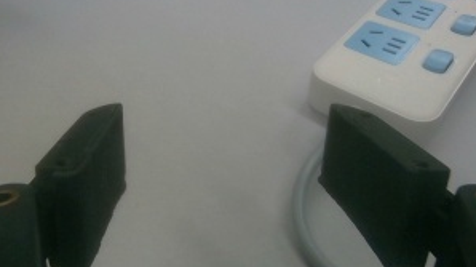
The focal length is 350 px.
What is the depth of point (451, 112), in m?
0.209
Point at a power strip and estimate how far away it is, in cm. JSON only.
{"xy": [416, 48], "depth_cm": 20.5}
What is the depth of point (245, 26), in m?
0.289
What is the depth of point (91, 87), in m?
0.260
